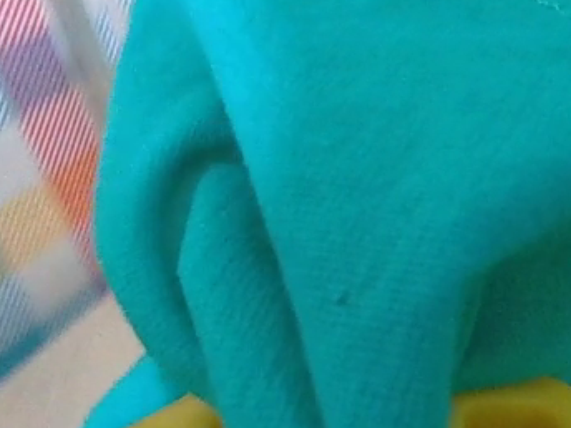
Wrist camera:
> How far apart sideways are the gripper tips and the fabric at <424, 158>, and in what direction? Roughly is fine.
right by 3 millimeters
